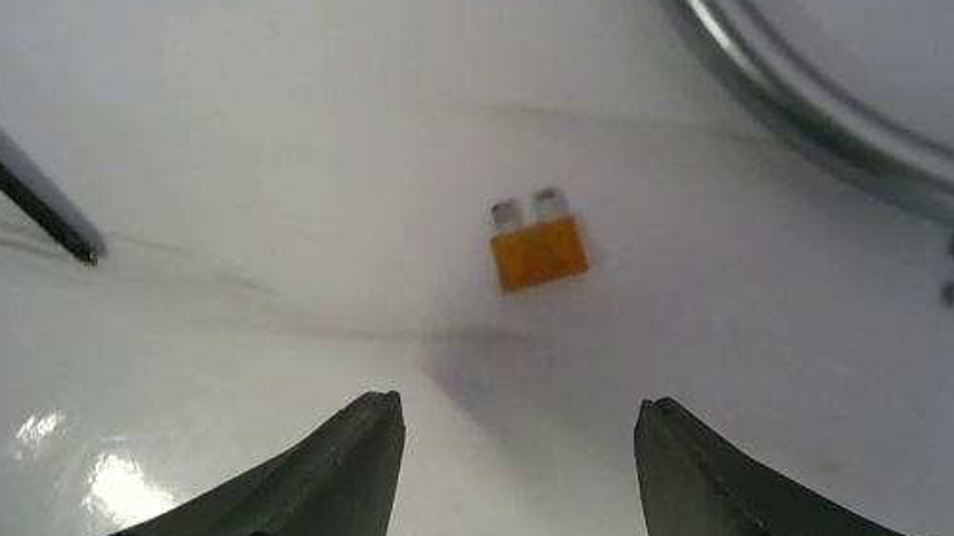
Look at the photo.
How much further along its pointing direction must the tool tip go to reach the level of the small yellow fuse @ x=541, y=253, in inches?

It's 1.3 in.

